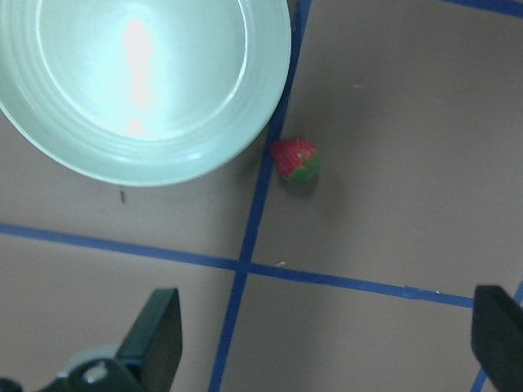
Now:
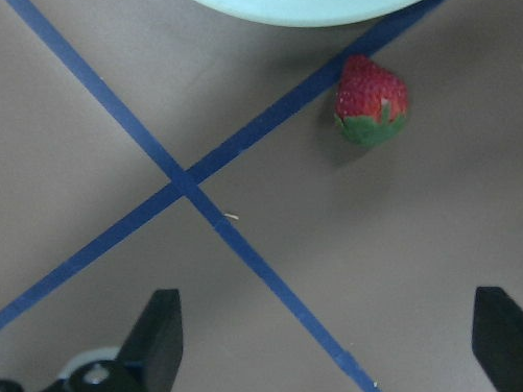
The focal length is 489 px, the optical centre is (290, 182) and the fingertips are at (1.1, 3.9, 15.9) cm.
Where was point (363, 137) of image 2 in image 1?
[304, 177]
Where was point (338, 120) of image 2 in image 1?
[287, 179]
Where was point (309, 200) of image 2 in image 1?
[311, 224]
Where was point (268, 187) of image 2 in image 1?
[285, 234]
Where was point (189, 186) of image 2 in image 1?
[246, 266]
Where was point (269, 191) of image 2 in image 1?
[288, 236]
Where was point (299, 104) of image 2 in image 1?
[266, 185]
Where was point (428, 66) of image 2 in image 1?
[309, 120]
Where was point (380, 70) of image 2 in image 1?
[287, 141]
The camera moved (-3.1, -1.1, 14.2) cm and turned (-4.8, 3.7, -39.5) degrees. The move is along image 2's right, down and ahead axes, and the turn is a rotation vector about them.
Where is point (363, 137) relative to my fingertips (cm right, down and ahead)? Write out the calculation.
In image 1: (304, 177)
Lens distortion: small
With the camera's turn undone = (304, 177) rotated by (4.8, -3.7, 39.5) degrees = (288, 139)
Disparity in x = 288 − 363 = -75 px
Pixels from centre = 288 − 290 = -2 px
Depth = (focal length × move right − pixels from centre × move ahead) / disparity = (489 × (-3.1) − (-2) × 14.2) / (-75) = (-1515.9 − (-28.4)) / (-75) = -1487.5 / (-75) = 19.8 cm
Right of the camera = (x − centre x) × depth / focal length = (363 − 290) × 19.8 / 489 = 3.0 cm
Down from the camera = (y − centre y) × depth / focal length = (137 − 182) × 19.8 / 489 = -1.8 cm
From the fingertips = (right, down, depth) − fingertips = (3.0, -1.8, 19.8) − (1.1, 3.9, 15.9) = (1.9, -5.7, 3.9) cm
Between the fingers? no
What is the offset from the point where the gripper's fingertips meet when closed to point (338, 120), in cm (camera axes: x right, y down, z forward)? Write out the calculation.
In image 1: (287, 179)
Lens distortion: small
With the camera's turn undone = (287, 179) rotated by (4.8, -3.7, 39.5) degrees = (274, 129)
Disparity in x = 274 − 338 = -64 px
Pixels from centre = 274 − 290 = -16 px
Depth = (focal length × move right − pixels from centre × move ahead) / disparity = (489 × (-3.1) − (-16) × 14.2) / (-64) = (-1515.9 − (-227.2)) / (-64) = -1288.7 / (-64) = 20.1 cm
Right of the camera = (x − centre x) × depth / focal length = (338 − 290) × 20.1 / 489 = 2.0 cm
Down from the camera = (y − centre y) × depth / focal length = (120 − 182) × 20.1 / 489 = -2.5 cm
From the fingertips = (right, down, depth) − fingertips = (2.0, -2.5, 20.1) − (1.1, 3.9, 15.9) = (0.9, -6.4, 4.2) cm
Between the fingers? no
